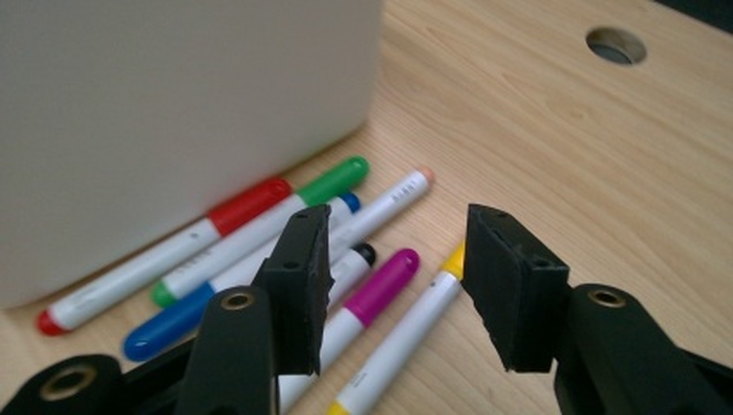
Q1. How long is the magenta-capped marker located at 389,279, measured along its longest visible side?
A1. 4 cm.

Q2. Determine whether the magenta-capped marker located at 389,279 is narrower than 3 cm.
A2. Yep.

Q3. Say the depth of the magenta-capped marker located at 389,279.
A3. 19 cm.

